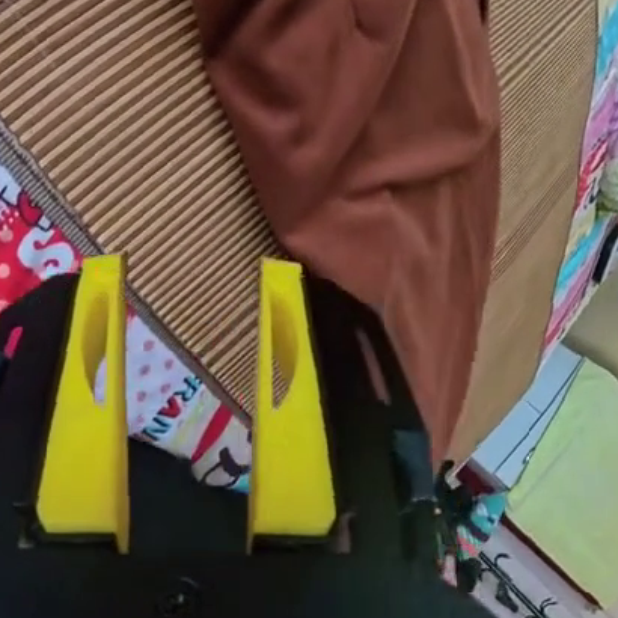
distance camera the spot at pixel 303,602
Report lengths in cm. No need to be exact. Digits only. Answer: 5
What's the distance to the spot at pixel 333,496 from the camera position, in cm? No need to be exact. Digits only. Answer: 7
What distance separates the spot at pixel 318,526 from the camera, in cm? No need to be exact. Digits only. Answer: 7
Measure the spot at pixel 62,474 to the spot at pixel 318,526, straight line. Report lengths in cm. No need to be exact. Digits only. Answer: 4
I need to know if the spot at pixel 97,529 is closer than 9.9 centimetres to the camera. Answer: yes
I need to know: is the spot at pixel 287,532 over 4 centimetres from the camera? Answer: yes
